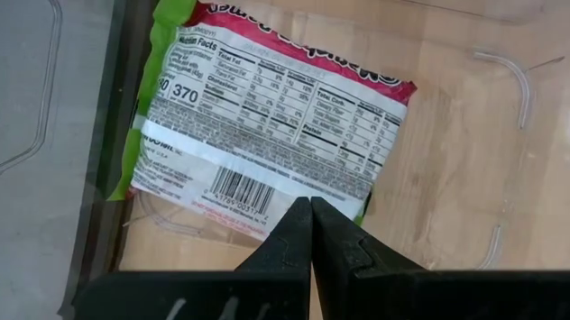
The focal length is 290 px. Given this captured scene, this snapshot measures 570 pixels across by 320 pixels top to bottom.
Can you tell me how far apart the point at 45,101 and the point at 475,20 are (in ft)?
0.887

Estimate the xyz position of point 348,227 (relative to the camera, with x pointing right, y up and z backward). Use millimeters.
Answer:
(17, -18, -77)

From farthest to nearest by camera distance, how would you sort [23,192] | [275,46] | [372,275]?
[23,192] → [275,46] → [372,275]

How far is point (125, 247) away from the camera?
0.604 ft

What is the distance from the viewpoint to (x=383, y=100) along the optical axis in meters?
0.145

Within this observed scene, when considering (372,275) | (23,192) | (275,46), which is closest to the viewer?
(372,275)

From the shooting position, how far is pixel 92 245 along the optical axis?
0.169 m

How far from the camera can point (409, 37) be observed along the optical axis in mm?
181

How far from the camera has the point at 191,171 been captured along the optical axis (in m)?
0.150

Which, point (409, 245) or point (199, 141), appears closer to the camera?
point (199, 141)

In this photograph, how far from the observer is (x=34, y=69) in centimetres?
17.9

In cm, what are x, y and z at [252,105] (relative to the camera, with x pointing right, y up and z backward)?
(-1.6, 2.7, -14.7)

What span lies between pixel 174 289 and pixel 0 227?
0.216 meters

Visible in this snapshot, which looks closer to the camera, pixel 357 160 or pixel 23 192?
pixel 357 160

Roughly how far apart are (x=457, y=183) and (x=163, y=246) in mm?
192

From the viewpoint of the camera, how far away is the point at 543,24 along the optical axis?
0.180 metres

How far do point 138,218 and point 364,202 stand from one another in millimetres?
140

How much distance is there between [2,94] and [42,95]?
0.026 meters

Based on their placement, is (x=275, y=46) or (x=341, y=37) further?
(x=341, y=37)

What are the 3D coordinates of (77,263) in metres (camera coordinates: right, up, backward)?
(-0.122, -0.061, -0.169)

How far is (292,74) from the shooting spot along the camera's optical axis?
0.145 metres

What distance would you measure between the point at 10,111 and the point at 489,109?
0.978 ft

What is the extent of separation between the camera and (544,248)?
18.4 cm
